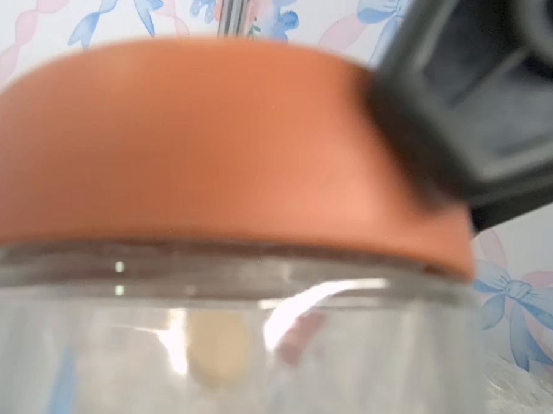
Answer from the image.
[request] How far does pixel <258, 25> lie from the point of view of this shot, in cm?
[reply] Somewhere near 76.7 cm.
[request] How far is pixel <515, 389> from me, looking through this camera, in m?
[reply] It's about 0.592 m away.
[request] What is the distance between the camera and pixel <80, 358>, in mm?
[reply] Approximately 47 mm.
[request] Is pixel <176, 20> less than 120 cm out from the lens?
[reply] Yes.
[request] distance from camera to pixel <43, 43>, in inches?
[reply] Approximately 19.5 in.
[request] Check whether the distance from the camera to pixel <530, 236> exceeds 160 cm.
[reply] No.
